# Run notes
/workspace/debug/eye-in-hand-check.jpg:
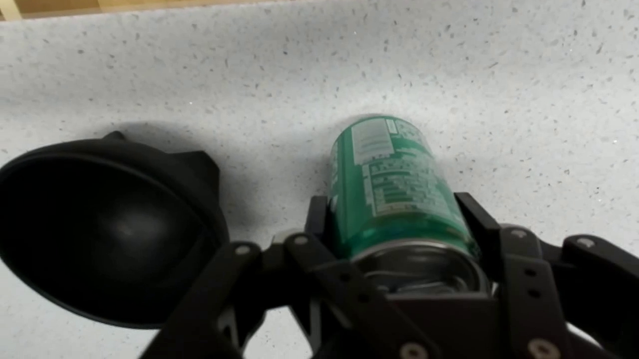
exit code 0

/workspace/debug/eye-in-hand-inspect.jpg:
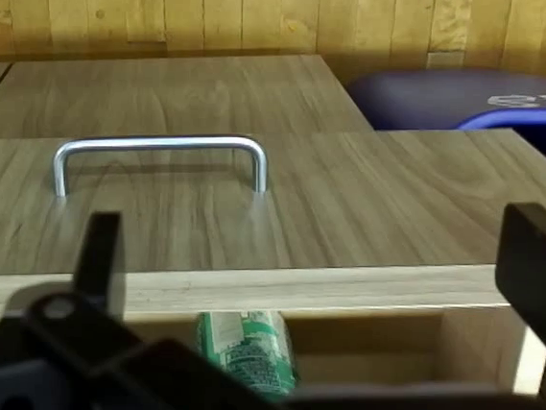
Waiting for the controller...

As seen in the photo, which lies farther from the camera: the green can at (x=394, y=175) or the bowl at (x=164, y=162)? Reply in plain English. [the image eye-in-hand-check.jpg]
The more distant is the bowl.

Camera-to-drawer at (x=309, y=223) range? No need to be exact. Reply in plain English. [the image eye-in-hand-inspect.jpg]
I'd say 340 mm.

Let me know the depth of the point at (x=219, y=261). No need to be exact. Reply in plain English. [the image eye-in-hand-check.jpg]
110 mm or so.

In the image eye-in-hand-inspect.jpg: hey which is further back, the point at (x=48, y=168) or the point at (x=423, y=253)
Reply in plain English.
The point at (x=48, y=168) is deeper.

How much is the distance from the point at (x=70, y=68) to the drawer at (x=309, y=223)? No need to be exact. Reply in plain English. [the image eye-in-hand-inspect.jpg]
Roughly 671 mm in a straight line.

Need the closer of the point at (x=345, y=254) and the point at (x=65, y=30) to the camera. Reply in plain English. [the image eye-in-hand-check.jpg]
Closer: the point at (x=345, y=254)

